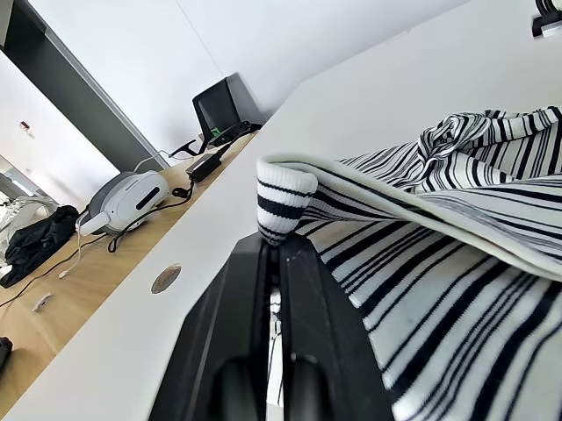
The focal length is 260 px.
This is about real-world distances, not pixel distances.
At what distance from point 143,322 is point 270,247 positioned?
0.291 m

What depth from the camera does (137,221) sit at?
1.915 feet

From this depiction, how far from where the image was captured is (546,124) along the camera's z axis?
20.9 centimetres

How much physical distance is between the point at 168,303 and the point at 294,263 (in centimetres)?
28.3

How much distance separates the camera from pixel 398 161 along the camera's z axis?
0.274 meters

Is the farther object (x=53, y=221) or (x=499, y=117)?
(x=53, y=221)

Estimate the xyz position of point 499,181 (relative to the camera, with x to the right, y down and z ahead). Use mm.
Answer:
(147, -29, 179)

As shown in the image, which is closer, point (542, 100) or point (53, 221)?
point (542, 100)

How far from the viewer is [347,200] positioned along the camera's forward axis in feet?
0.295

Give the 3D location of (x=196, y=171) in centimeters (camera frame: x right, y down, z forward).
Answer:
(-20.3, -12.7, 63.0)

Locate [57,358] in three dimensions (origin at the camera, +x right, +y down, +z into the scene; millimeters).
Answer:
(-290, 173, 341)

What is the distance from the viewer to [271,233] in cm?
7.9

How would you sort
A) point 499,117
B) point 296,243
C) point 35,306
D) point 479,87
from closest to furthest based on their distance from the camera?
point 296,243 < point 499,117 < point 479,87 < point 35,306

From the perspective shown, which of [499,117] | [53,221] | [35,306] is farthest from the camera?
[53,221]

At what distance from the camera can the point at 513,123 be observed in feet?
0.711

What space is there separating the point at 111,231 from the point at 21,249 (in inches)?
27.96

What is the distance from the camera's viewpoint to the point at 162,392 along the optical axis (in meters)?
0.050

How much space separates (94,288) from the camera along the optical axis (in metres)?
0.473

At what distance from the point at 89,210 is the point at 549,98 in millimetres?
769

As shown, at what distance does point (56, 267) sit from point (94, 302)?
1.477ft

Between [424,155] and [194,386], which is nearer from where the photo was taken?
[194,386]

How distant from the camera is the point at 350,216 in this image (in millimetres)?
97

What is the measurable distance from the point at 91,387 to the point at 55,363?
0.392 feet
